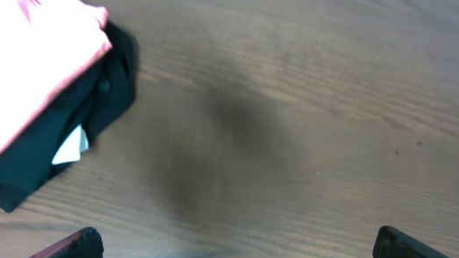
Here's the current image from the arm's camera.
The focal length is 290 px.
To center the gripper on the black fabric at pixel (x=94, y=100), go left or right? Tell me briefly. -> My answer: left.
Up or down, in the image from the gripper's camera, to point the fingers at the pink fabric at pixel (x=28, y=38)? Tell me briefly. -> Up, as the camera sees it.
sideways move needed to align with the pink fabric at pixel (x=28, y=38)? Use cm. Roughly is fine. Tell me briefly. -> About 16 cm left, I think.
What's the approach-axis offset to the black fabric at pixel (x=94, y=100) from the fingertips? Use cm. Roughly is fine. Tell me briefly. -> Roughly 21 cm.
camera to the pink fabric at pixel (x=28, y=38) distance pls
Use cm. Roughly is fine. Tell me briefly. -> Roughly 22 cm from the viewpoint.
